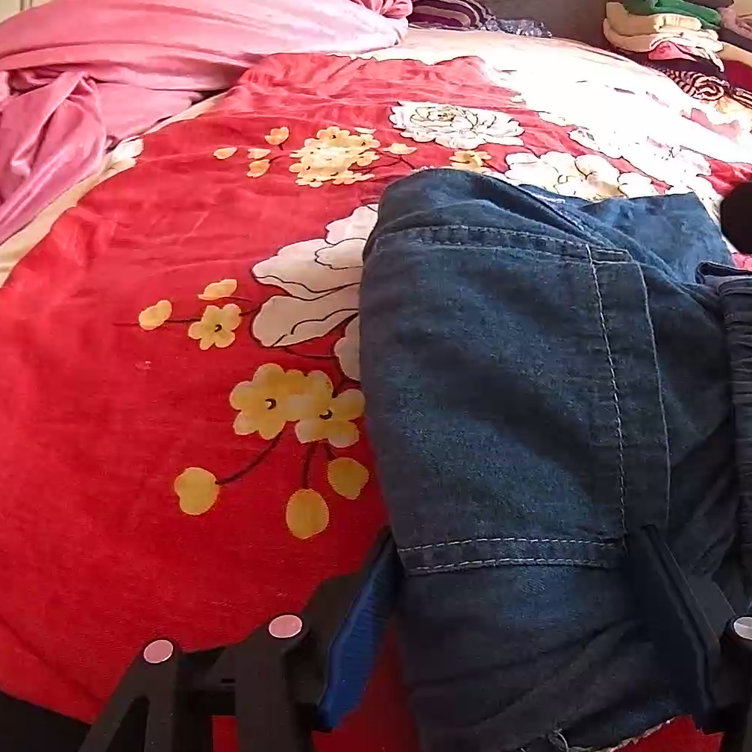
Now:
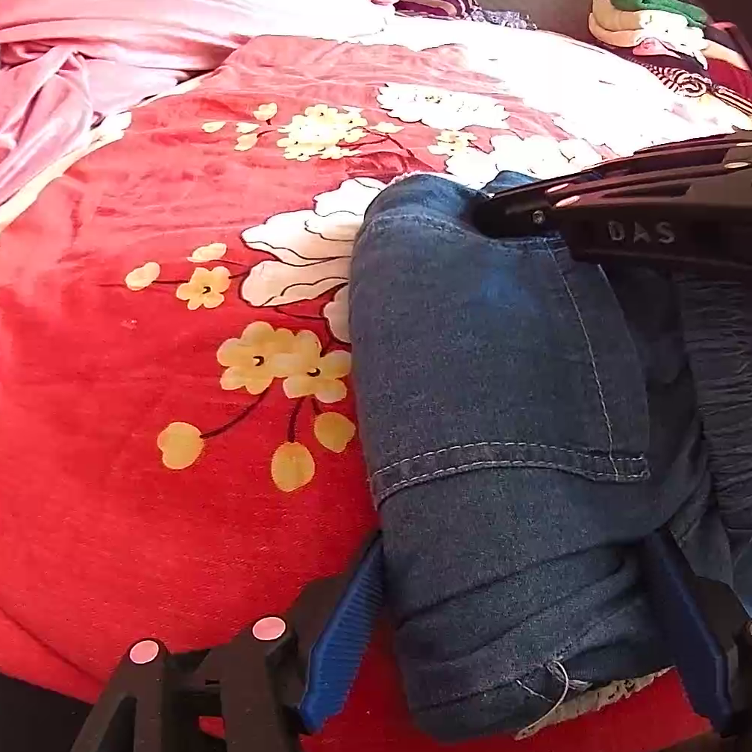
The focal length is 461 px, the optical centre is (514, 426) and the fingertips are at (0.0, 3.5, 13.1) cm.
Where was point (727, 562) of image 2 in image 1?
[742, 601]
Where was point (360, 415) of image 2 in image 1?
[374, 451]
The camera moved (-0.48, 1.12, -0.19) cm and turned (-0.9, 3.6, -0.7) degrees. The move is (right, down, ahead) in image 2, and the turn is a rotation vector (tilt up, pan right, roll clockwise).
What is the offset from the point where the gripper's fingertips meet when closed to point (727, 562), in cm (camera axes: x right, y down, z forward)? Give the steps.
Match in image 1: (742, 601)
Lens distortion: too large to triangulate
Depth by eye: about 12.9 cm
Right of the camera: about 6.7 cm
Down from the camera: about 4.3 cm
From the fingertips = (right, down, depth) - fingertips = (6.7, 4.3, 12.9) - (0.0, 3.5, 13.1) = (6.7, 0.8, -0.2) cm
Between the fingers? no
